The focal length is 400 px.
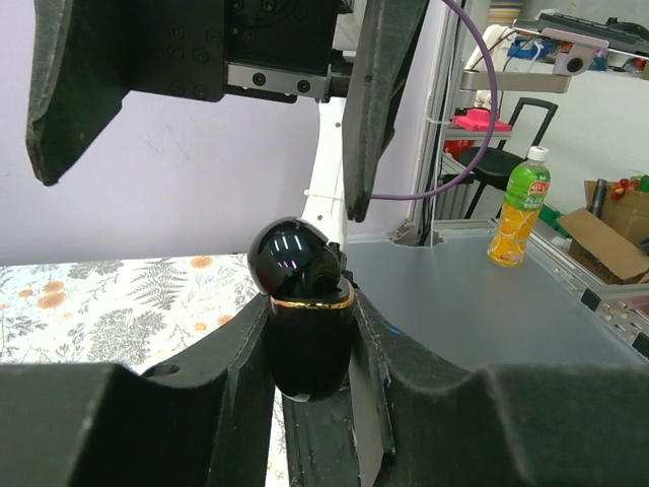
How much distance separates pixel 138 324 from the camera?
0.580m

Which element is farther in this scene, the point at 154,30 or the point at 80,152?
the point at 154,30

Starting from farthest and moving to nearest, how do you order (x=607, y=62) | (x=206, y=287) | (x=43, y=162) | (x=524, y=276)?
1. (x=607, y=62)
2. (x=524, y=276)
3. (x=206, y=287)
4. (x=43, y=162)

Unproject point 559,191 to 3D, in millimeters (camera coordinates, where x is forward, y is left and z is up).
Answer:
(2529, -1559, 359)

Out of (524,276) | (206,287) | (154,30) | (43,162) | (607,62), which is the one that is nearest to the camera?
(43,162)

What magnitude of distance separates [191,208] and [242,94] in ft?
1.960

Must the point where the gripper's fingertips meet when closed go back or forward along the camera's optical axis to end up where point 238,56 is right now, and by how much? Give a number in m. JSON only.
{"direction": "forward", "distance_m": 0.026}

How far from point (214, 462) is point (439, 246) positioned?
2.600 feet

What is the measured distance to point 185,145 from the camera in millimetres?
687

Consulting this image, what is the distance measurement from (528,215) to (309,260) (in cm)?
68.9

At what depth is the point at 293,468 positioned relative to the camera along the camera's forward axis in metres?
0.404

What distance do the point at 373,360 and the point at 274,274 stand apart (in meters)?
0.039

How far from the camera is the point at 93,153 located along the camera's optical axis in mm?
668

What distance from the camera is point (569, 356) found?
21.82 inches

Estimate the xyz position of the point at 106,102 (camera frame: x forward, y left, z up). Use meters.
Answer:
(0.140, 0.074, 0.051)

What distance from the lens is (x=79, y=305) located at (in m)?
0.611

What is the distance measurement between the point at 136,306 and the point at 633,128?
2.575m

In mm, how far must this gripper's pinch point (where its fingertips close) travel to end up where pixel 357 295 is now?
24

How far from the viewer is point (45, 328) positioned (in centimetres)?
56.5

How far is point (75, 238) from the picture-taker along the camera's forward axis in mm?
739

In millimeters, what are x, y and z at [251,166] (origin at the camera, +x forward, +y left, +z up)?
(725, 117, 146)

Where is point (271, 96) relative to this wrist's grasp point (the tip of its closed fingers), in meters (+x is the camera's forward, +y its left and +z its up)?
(0.034, 0.020, 0.087)

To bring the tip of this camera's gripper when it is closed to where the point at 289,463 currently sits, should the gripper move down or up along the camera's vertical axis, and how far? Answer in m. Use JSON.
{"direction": "down", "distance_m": 0.205}

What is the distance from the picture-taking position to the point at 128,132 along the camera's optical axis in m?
0.660

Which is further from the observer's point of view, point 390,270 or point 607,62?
point 607,62

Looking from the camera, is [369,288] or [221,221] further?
[221,221]

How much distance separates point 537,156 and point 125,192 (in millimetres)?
716
